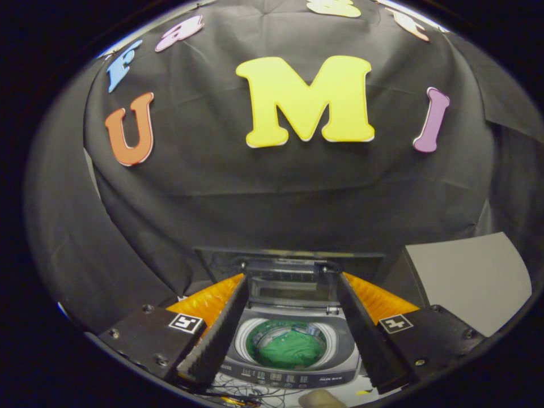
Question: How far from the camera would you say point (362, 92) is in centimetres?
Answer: 37.0 cm

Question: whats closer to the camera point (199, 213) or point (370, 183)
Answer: Point (370, 183)

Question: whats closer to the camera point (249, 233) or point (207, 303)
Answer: Point (207, 303)

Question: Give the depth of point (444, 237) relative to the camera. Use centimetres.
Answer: 60.2 cm

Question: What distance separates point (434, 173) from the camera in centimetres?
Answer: 50.1 cm

